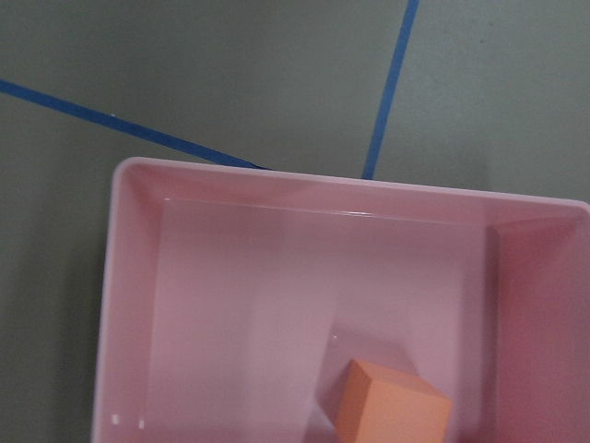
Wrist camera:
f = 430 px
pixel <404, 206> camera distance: 33.4 centimetres
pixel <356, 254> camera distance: 37.7 centimetres
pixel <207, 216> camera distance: 36.5 centimetres
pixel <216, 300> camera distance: 36.1 centimetres
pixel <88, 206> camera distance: 35.9 centimetres
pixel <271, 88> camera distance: 38.3 centimetres
